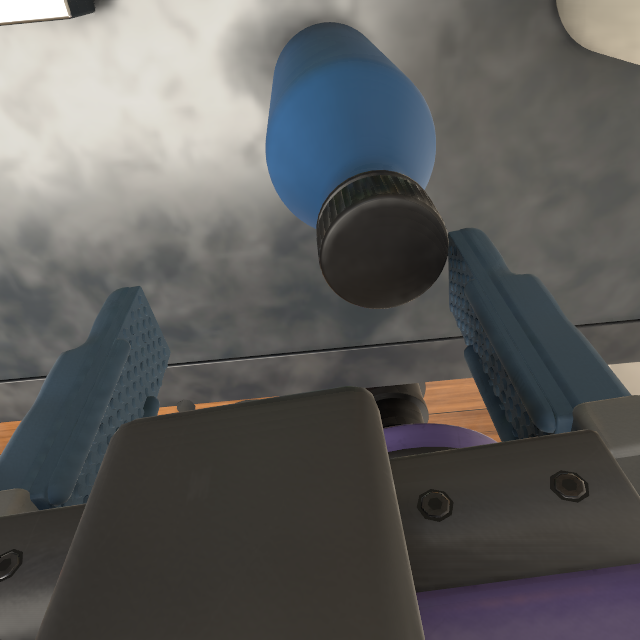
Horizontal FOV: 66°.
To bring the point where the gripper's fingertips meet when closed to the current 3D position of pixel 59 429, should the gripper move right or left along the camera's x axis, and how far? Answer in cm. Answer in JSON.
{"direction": "left", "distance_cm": 5.0}

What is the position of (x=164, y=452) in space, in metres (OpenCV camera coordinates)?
(-0.017, 0.014, 0.053)

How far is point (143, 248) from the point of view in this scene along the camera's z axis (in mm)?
364

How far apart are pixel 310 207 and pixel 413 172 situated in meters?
0.04

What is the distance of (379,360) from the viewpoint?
437mm

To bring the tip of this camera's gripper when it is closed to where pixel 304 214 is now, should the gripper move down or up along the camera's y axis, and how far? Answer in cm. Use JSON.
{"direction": "up", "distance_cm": 3.0}

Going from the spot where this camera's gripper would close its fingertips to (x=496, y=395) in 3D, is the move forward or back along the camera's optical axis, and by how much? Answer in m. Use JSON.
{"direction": "back", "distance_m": 0.037}

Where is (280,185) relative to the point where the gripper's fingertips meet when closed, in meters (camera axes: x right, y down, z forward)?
(-0.008, -0.043, 0.028)

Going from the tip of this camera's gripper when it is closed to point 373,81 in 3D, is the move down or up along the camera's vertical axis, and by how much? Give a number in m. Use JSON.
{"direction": "up", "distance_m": 0.073}

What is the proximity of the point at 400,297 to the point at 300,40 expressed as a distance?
18.3 centimetres

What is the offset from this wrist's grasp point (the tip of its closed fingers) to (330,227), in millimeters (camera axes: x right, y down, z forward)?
(9, -15, -36)

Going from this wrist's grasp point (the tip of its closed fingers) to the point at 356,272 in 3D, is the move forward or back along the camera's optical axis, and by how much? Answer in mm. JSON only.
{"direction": "back", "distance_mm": 28}

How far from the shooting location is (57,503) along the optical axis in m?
0.09

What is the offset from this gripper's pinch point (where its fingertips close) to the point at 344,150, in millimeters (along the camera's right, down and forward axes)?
(14, -44, -8)

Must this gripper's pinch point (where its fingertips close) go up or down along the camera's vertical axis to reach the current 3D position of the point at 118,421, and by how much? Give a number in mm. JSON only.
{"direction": "down", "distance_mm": 34}

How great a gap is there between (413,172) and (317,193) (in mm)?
31

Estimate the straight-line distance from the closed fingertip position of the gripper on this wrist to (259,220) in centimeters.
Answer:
21.1

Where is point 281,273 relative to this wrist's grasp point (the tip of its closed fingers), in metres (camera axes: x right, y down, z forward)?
(-0.024, -0.028, 0.225)

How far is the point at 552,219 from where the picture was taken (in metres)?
0.37

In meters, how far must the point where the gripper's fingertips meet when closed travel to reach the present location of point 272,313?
0.25
